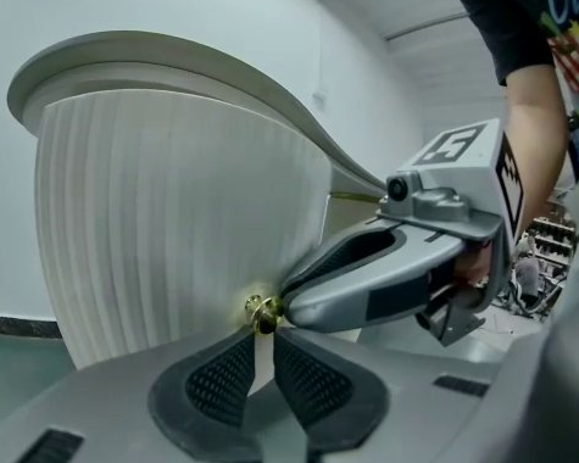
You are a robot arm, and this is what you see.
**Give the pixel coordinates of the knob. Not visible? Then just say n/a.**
<261, 312>

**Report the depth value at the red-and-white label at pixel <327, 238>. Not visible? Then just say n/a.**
n/a

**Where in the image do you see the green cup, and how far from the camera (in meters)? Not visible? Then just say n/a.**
n/a

